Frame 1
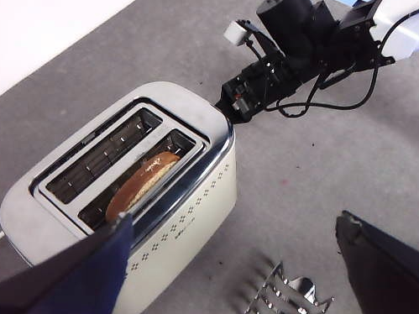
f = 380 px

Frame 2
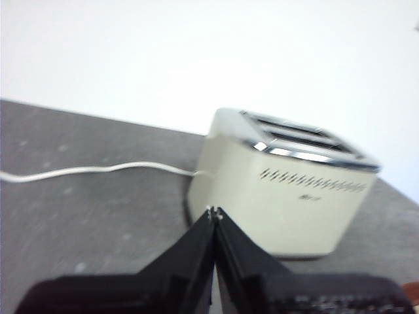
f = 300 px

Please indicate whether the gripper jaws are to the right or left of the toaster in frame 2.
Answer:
Left.
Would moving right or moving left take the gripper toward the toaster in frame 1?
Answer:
Left.
